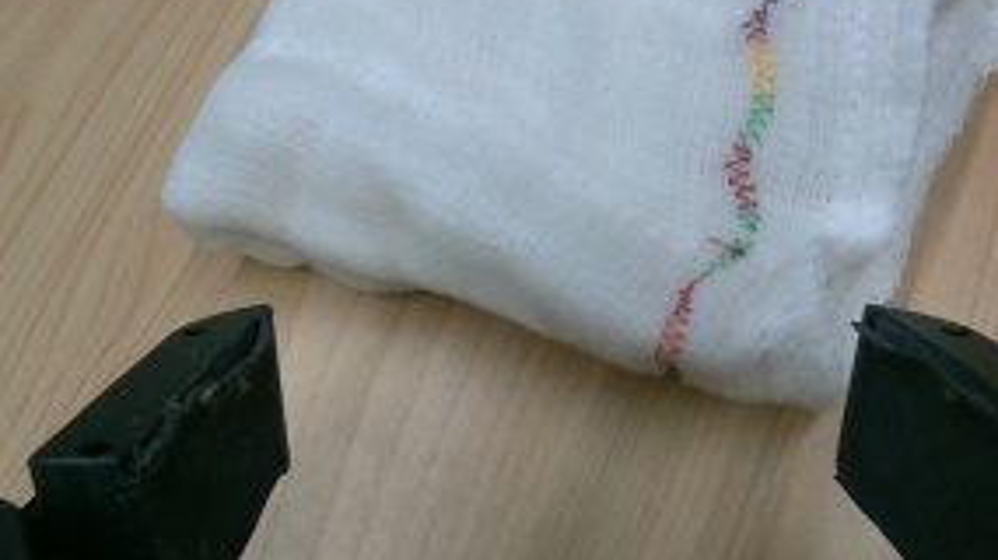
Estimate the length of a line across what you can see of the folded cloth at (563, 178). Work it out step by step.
True size ≈ 15.0 cm
Edge pixels: (169, 178), (933, 178)
Size in the image = 933 - 169 = 764 px
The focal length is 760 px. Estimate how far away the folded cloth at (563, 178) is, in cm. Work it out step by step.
Depth = focal length · true size / size in the image = 760 · 15.0 / 764 = 14.9 cm
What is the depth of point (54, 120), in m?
0.208
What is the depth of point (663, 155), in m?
0.139
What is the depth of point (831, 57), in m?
0.136
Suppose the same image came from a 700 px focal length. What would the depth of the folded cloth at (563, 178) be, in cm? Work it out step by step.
Depth = focal length · true size / size in the image = 700 · 15.0 / 764 = 13.7 cm
